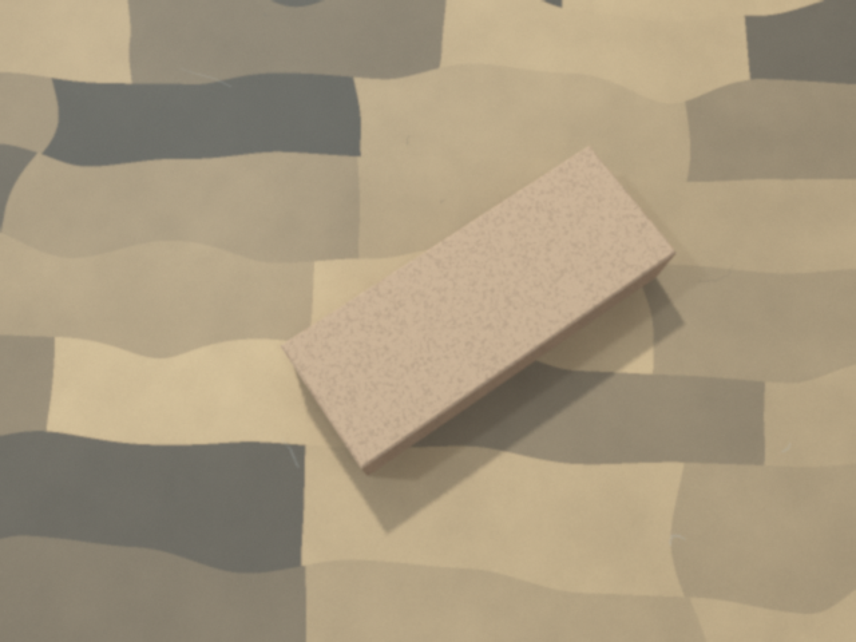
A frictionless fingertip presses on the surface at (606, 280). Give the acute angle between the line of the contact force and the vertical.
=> around 0°
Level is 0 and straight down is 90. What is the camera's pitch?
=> around 74°
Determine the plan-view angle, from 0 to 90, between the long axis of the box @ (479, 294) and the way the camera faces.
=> around 56°
